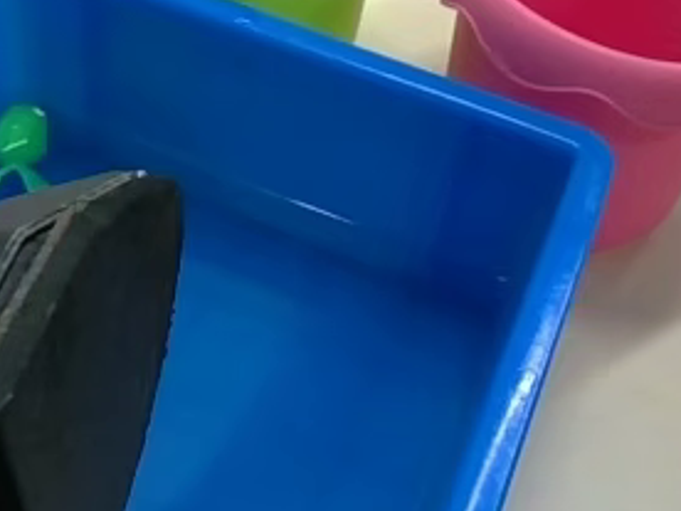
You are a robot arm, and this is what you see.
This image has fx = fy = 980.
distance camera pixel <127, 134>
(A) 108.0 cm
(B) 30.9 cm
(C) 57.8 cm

(B)

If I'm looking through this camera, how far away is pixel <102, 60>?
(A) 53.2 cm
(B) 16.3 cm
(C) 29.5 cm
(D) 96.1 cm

(C)

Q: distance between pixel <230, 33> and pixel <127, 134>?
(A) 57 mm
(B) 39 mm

(A)

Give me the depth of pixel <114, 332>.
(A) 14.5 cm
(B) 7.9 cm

(B)

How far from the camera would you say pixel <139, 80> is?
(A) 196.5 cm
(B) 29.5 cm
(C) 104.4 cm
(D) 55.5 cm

(B)

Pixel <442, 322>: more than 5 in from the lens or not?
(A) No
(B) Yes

(B)

